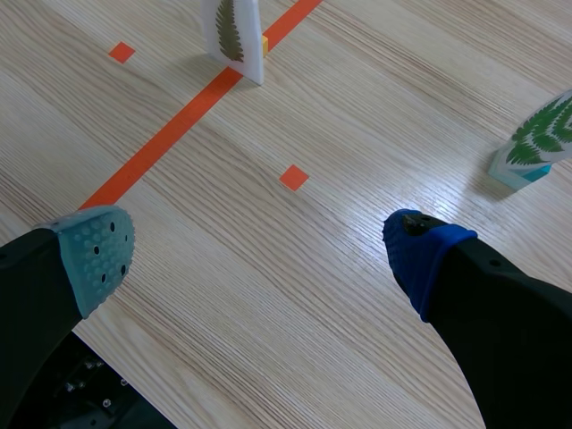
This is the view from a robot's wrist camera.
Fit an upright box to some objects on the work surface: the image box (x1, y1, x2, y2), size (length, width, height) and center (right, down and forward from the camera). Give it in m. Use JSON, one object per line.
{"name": "teal block", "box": [488, 150, 551, 190], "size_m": [0.039, 0.017, 0.040], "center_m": [0.201, -0.041, 0.305]}

